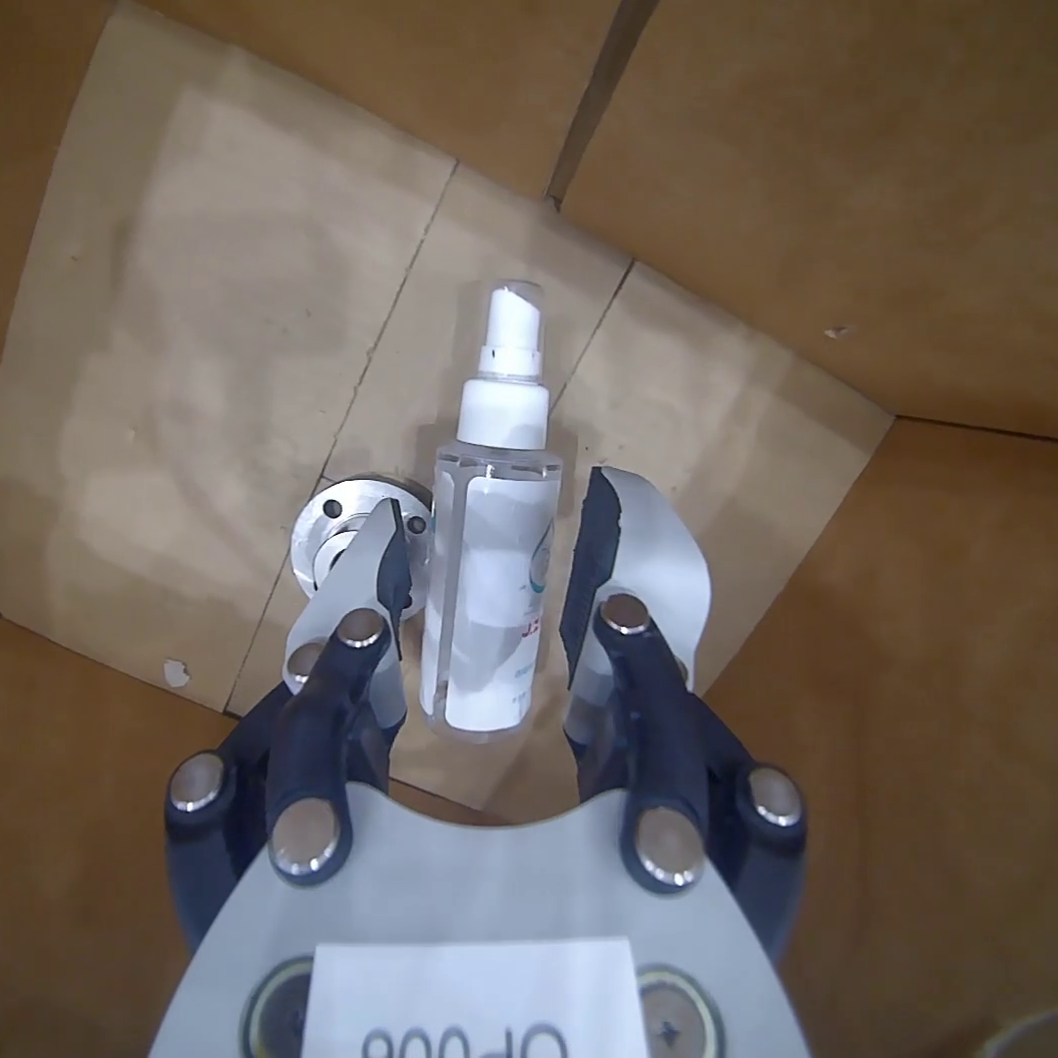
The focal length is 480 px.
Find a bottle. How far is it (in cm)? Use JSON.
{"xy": [496, 479], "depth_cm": 12.6}
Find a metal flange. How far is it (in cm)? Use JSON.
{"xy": [327, 527], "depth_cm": 16.5}
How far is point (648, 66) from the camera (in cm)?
7.1
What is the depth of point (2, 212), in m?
0.129
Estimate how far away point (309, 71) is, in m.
0.127
